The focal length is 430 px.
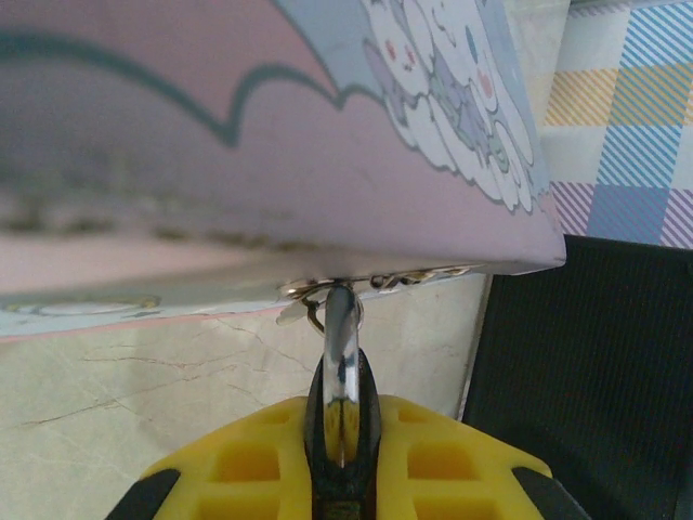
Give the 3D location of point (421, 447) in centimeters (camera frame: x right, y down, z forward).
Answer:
(1.4, 3.1, 7.0)

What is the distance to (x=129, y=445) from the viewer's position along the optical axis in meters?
0.149

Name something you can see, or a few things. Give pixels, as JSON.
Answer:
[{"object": "tin", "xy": [218, 130]}]

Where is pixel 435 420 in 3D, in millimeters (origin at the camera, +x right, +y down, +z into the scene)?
(18, 30, 79)

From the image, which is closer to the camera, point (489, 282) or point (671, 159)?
point (489, 282)

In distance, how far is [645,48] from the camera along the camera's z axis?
602mm

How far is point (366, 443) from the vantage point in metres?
0.070

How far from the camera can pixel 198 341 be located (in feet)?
0.547

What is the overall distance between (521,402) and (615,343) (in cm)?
10.7

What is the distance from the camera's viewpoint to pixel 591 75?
635mm

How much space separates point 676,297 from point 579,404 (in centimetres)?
13.1

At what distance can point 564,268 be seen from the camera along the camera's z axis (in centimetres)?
43.2

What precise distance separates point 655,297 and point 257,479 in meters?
0.438

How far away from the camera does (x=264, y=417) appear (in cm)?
8.0

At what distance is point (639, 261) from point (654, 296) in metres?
0.034

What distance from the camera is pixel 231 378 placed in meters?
0.185

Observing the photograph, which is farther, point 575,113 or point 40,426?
point 575,113

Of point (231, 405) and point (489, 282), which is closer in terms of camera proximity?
point (231, 405)
